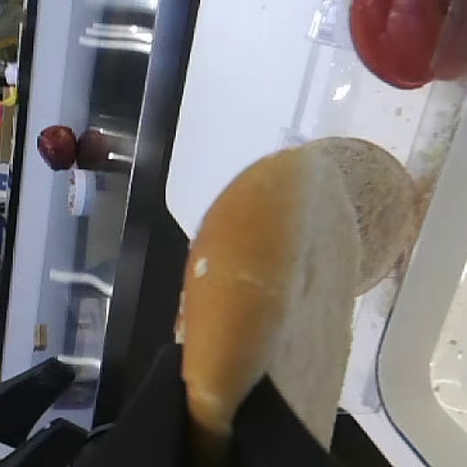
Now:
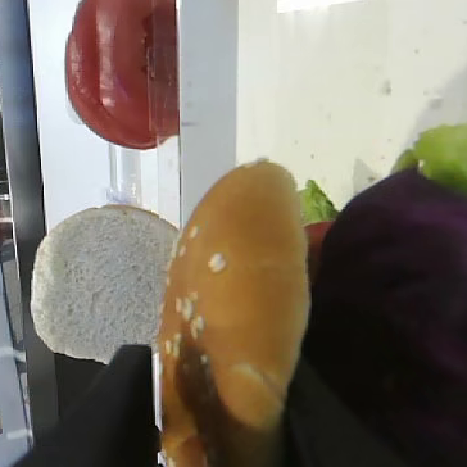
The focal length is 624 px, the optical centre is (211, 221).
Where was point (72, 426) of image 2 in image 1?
on the gripper
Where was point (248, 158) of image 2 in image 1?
out of view
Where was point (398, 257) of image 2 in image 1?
out of view
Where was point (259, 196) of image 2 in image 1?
out of view
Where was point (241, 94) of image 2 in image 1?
out of view
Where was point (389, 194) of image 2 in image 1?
out of view
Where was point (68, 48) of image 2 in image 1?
out of view
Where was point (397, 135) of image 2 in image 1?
out of view
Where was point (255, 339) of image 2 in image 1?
out of view
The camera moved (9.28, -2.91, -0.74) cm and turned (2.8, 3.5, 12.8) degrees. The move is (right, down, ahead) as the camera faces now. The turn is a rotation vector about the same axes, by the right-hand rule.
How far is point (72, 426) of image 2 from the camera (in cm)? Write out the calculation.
In image 1: it moves with the camera, so can't triangulate
Estimated depth: about 8.7 cm
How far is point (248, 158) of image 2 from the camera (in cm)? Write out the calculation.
In image 1: out of view, so can't triangulate
Estimated depth: about 27.2 cm
